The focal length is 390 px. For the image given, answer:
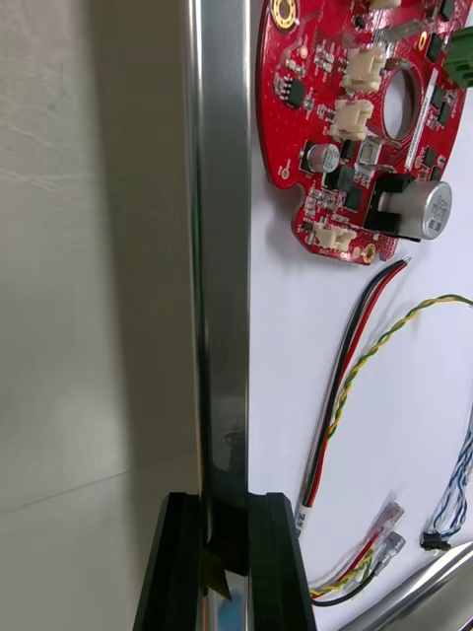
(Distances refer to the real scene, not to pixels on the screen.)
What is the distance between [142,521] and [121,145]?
12.5cm

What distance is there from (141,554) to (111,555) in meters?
0.012

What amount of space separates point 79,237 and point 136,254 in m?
0.016

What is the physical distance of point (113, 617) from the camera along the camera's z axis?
0.486 ft

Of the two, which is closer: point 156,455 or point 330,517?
point 156,455

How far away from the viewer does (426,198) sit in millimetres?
121

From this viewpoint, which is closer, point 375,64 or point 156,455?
point 375,64

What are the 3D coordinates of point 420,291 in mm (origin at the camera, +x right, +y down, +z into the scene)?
(86, -11, 174)

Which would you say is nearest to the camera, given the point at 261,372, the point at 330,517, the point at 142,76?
the point at 142,76

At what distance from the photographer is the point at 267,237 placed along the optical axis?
0.128 metres

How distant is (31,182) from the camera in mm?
93

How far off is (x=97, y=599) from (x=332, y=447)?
0.370 feet

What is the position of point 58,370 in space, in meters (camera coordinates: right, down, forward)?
(-0.048, 0.016, 0.109)

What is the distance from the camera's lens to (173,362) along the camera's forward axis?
0.125 meters

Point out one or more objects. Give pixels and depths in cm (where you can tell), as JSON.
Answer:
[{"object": "metal tray", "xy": [222, 245]}, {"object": "twisted yellow cable", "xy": [398, 324]}, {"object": "red circuit board", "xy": [345, 127], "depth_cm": 11.4}]

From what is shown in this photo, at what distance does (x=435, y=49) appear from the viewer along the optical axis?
0.410 feet

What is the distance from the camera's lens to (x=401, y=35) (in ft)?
0.371

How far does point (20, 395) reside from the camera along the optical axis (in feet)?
0.351
